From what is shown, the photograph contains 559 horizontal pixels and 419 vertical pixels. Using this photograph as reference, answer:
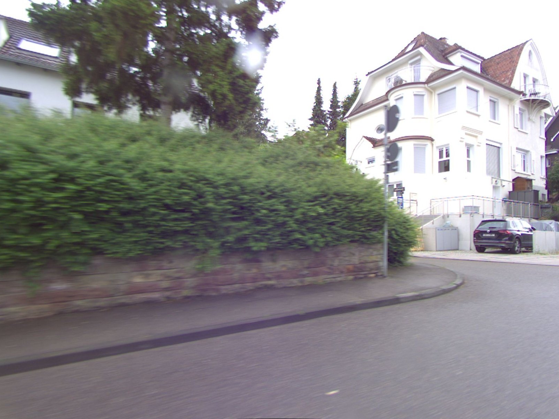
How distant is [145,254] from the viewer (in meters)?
5.37

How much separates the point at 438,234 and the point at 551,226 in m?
6.91

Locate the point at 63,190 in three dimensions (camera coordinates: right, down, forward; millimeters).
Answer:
(-2928, -252, 4670)

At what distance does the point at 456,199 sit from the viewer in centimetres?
2190

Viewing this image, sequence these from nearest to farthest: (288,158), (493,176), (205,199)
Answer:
(205,199) → (288,158) → (493,176)

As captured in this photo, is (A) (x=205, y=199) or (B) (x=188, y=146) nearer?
(A) (x=205, y=199)

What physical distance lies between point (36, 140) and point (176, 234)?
234 cm

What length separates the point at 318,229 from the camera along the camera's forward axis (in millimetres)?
6816

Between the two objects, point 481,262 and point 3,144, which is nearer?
point 3,144

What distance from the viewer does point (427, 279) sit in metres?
7.25

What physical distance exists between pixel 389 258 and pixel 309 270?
4.00 metres

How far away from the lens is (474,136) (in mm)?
23084

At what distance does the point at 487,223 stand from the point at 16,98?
18.3 meters

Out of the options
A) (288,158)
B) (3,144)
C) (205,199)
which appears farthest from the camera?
(288,158)

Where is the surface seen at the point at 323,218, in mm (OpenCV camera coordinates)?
(877, 181, 6879)

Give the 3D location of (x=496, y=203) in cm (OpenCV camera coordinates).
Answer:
(1533, -41, 2426)

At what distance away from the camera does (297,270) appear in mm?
6774

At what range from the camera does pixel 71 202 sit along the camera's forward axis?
471cm

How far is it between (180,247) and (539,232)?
18.1 m

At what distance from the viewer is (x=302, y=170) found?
7.30 metres

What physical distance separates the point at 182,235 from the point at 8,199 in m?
2.28

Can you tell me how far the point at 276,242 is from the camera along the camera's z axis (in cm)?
642

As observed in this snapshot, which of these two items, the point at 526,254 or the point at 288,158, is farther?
the point at 526,254
